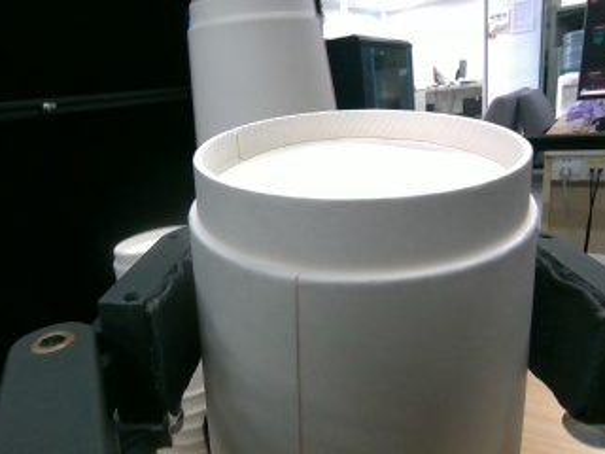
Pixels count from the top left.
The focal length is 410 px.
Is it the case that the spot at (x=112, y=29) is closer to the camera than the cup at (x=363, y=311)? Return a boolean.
false
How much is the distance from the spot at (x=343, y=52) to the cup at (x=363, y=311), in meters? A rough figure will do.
1.59 meters
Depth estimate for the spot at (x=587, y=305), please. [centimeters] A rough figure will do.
7 centimeters
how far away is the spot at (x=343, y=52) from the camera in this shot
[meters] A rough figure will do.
1.50 meters
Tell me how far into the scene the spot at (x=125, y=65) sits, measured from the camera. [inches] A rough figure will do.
48 inches
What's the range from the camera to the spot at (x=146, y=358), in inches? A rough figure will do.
3 inches
